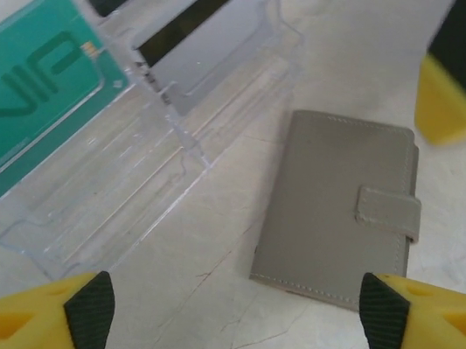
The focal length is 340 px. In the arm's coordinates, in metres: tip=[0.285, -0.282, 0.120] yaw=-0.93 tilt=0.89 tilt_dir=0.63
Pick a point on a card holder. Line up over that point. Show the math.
Card holder: pixel (339, 205)
Going straight down, the gripper lands at: (234, 307)
Offset right in the image ~ 0.058 m
Offset up in the image ~ 0.051 m
Image right, in the arm's axes = (cos(yaw), sin(yaw)) = (cos(-0.93), sin(-0.93)) = (0.598, -0.802)
Image up, in the arm's axes = (-sin(yaw), cos(yaw)) = (0.802, 0.598)
Move = offset right * image right + offset up * image up = 0.058 * (0.598, -0.802) + 0.051 * (0.802, 0.598) = (0.076, -0.016) m
Target = tip + move = (0.285, -0.282) + (0.076, -0.016) = (0.361, -0.298) m
Distance to move = sqrt(0.076**2 + (-0.016)**2) = 0.078 m
Lined up to begin with (within 0.02 m)? 0.078 >= 0.02, so no
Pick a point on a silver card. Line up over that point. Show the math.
Silver card: pixel (209, 33)
Going straight down, the gripper lands at: (234, 307)
Offset right in the image ~ -0.013 m
Offset up in the image ~ 0.140 m
Image right, in the arm's axes = (cos(yaw), sin(yaw)) = (cos(-0.93), sin(-0.93)) = (0.598, -0.802)
Image up, in the arm's axes = (-sin(yaw), cos(yaw)) = (0.802, 0.598)
Move = offset right * image right + offset up * image up = -0.013 * (0.598, -0.802) + 0.140 * (0.802, 0.598) = (0.105, 0.094) m
Target = tip + move = (0.285, -0.282) + (0.105, 0.094) = (0.390, -0.188) m
Distance to move = sqrt(0.105**2 + 0.094**2) = 0.141 m
Lined up to begin with (within 0.02 m)? 0.141 >= 0.02, so no
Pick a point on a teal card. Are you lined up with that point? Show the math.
Teal card: pixel (30, 81)
Going straight down, the gripper lands at: (234, 307)
Offset right in the image ~ -0.091 m
Offset up in the image ~ 0.090 m
Image right, in the arm's axes = (cos(yaw), sin(yaw)) = (cos(-0.93), sin(-0.93)) = (0.598, -0.802)
Image up, in the arm's axes = (-sin(yaw), cos(yaw)) = (0.802, 0.598)
Move = offset right * image right + offset up * image up = -0.091 * (0.598, -0.802) + 0.090 * (0.802, 0.598) = (0.018, 0.127) m
Target = tip + move = (0.285, -0.282) + (0.018, 0.127) = (0.303, -0.155) m
Distance to move = sqrt(0.018**2 + 0.127**2) = 0.128 m
Lined up (within 0.02 m)? 0.128 >= 0.02, so no
